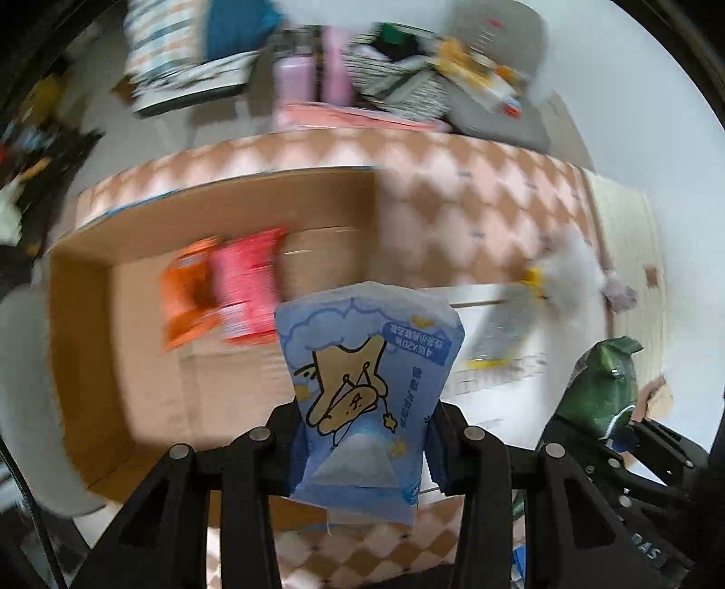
the checkered orange-and-white cloth at (476, 190) range from camera: 308 mm
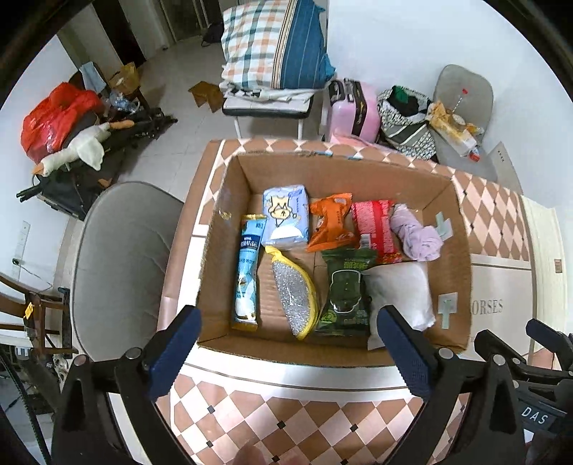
the surface at (337, 211) range from camera: 295 mm
